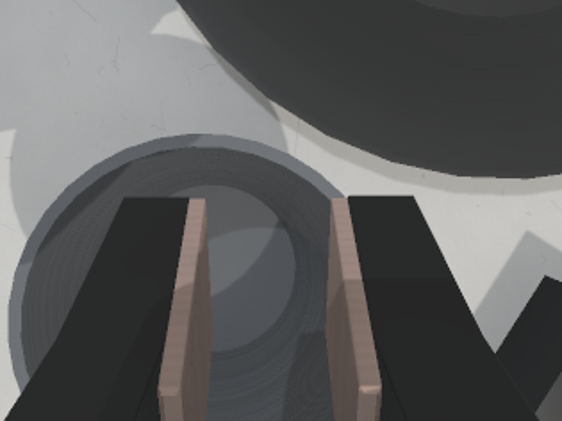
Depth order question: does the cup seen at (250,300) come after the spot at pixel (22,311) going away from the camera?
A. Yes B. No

A

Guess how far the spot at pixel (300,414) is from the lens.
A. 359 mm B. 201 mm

B

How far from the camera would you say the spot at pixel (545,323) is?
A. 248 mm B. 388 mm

A

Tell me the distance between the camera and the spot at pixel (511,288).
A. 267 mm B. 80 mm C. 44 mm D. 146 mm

A

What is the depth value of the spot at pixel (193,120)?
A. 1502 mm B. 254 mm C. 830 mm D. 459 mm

B

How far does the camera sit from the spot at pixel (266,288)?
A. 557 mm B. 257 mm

B

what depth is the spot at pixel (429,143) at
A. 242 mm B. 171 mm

A

